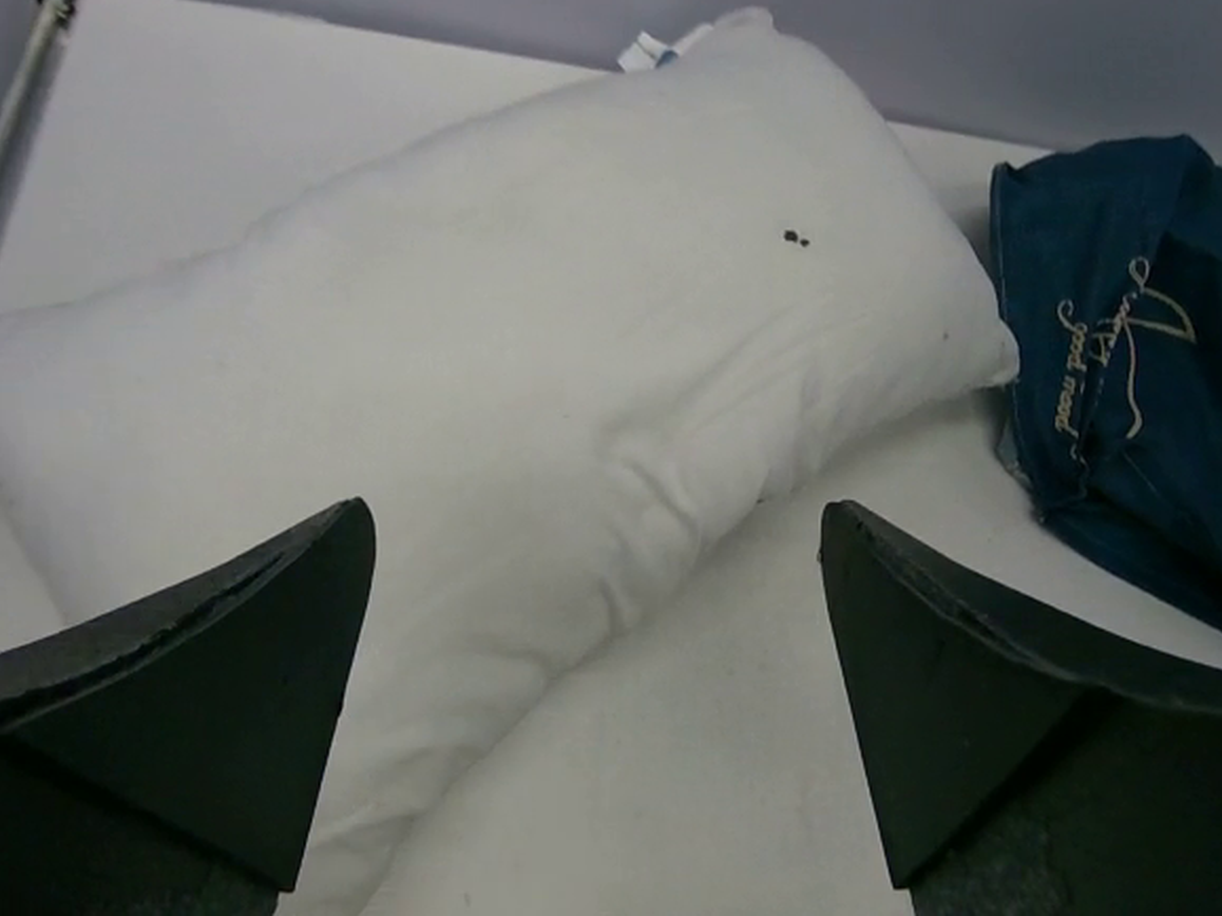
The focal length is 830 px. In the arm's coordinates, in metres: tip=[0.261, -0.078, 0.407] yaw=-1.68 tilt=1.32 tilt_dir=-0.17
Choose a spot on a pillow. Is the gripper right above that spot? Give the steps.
Pillow: at (587, 323)
Where the gripper would land: (485, 680)
Offset right in the picture ≈ 0.031 m
Offset up in the picture ≈ 0.162 m
Picture right, in the arm's axes = (cos(yaw), sin(yaw)) = (cos(-1.68), sin(-1.68)) = (-0.109, -0.994)
Picture up, in the arm's axes = (-sin(yaw), cos(yaw)) = (0.994, -0.109)
Move = offset right · picture right + offset up · picture up = 0.031 · (-0.109, -0.994) + 0.162 · (0.994, -0.109) = (0.158, -0.048) m
Target = tip + move = (0.261, -0.078) + (0.158, -0.048) = (0.419, -0.126) m
Distance to move = √(0.158² + (-0.048)²) = 0.165 m
Lined up (within 0.02 m)? 0.165 ≥ 0.02, so no
